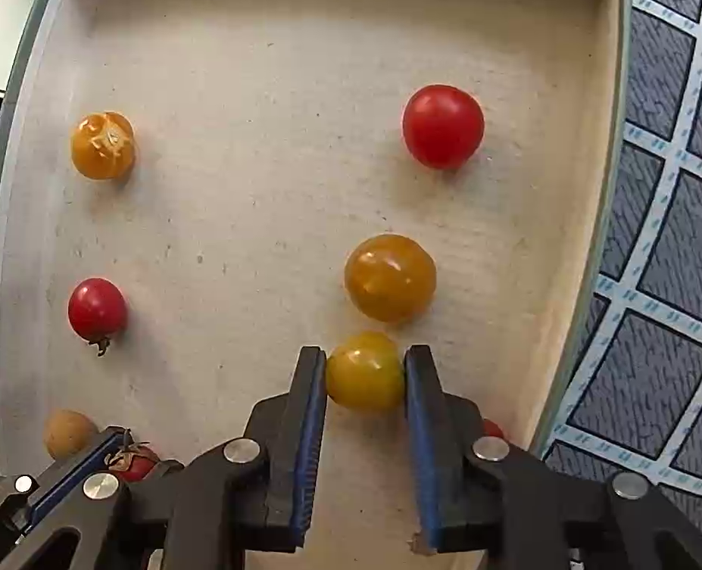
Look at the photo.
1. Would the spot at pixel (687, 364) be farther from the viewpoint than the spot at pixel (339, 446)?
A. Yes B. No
B
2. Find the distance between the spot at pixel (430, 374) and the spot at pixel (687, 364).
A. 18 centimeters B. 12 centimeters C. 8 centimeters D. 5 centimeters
C
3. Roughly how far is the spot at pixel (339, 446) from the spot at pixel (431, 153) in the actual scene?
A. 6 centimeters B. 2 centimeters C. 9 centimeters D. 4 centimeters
C
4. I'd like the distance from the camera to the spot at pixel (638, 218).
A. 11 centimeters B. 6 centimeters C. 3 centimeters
A
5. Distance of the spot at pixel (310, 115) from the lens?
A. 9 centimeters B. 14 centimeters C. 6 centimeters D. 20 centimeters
B
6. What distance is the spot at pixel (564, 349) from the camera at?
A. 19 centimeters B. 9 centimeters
B
